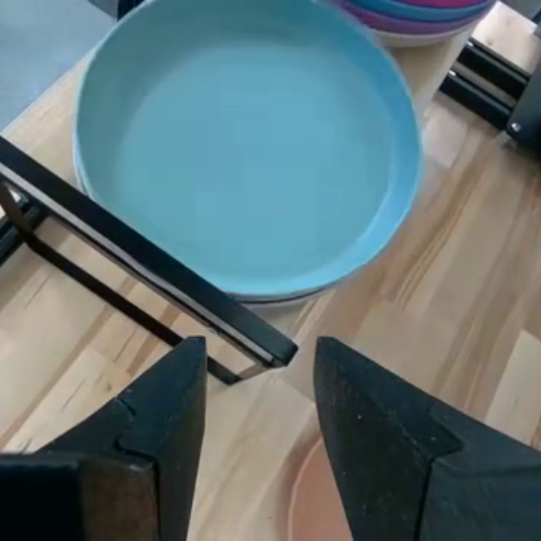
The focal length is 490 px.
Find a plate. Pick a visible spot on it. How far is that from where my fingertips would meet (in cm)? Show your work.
Where the fingertips would meet: at (267, 359), depth ≈ 11.0 cm
Plate: at (247, 145), depth ≈ 27.8 cm
Forward = object depth − fingertip depth = 27.8 − 11.0 = 16.8 cm
Right of the fingertips ≈ 0.4 cm
Down from the fingertips ≈ -9.3 cm
Distance = √(forward² + right² + down²) = √(16.8² + 0.4² + (-9.3)²) = 19.2 cm
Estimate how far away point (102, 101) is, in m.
0.258
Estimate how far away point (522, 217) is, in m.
0.503
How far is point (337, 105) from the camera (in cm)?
28.5
